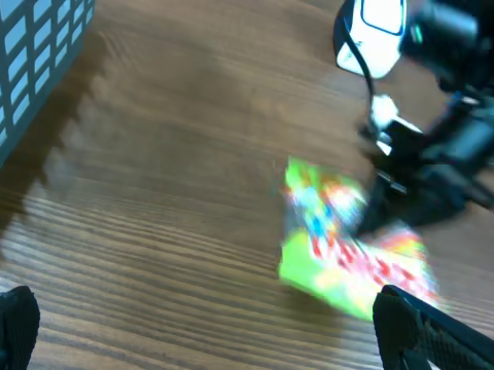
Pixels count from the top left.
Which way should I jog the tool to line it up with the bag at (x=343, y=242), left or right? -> Right
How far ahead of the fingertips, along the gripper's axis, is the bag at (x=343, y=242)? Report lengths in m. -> 0.169 m
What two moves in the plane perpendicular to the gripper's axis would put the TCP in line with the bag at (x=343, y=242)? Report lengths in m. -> 0.117 m right, 0.100 m down
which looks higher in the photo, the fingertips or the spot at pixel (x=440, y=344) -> The fingertips
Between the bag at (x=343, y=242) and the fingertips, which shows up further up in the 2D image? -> The bag at (x=343, y=242)
